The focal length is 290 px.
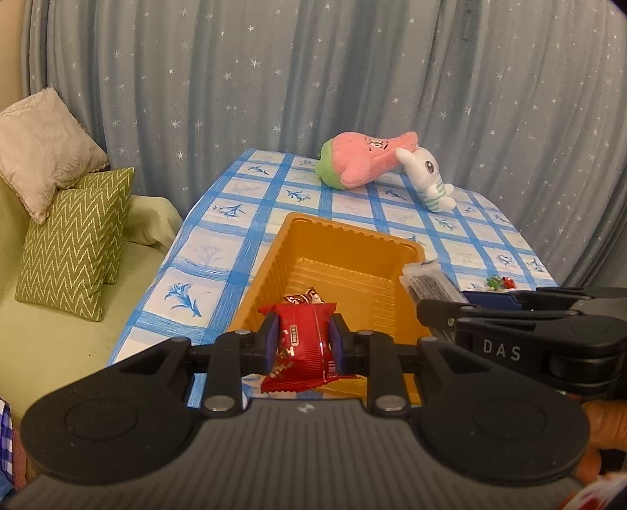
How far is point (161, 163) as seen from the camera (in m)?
0.951

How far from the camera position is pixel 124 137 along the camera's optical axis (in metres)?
0.875

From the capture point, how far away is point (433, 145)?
2.718 ft

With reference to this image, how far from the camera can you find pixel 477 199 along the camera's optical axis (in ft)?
2.675

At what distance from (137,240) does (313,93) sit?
77.1 centimetres

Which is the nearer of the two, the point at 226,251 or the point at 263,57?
the point at 226,251

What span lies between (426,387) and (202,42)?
0.963 m

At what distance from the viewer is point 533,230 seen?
1023mm

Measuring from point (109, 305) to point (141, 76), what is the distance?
761 millimetres

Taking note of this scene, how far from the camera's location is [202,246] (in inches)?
17.66

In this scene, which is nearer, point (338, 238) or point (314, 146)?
point (338, 238)

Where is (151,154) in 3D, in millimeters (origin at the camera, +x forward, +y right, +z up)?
(944, -572, 348)

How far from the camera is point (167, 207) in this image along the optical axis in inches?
35.73

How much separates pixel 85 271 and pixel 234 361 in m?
0.794

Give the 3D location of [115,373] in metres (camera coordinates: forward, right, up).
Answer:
(0.063, -0.052, -0.034)

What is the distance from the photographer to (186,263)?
41.2 cm

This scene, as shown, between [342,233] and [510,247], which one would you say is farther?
[510,247]

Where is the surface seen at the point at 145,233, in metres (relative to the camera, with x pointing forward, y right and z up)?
(0.909, -0.556, 0.051)

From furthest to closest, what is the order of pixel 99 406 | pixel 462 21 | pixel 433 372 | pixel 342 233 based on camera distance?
pixel 462 21 > pixel 342 233 > pixel 433 372 > pixel 99 406

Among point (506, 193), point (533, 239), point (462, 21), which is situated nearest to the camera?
point (462, 21)

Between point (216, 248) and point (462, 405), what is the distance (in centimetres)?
43.9

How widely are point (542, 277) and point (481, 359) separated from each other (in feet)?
2.197

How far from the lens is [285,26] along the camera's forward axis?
0.649m
